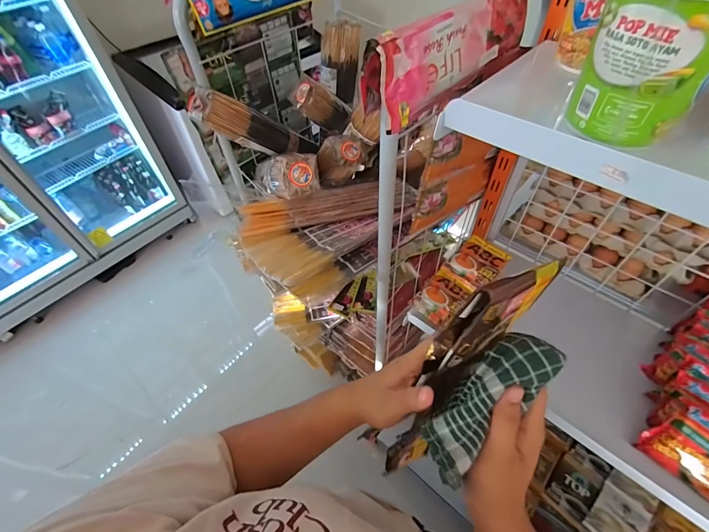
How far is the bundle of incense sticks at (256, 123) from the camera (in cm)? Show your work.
Opposite edges: (190, 92), (314, 154)
Physical size: about 28.9 cm
Size in pixels = sqrt((314 - 190)^2 + (154 - 92)^2) = 139 px
Focal length: about 340 px
Depth = focal length * physical size / size in pixels = 340 * 28.9 / 139 = 70.7 cm
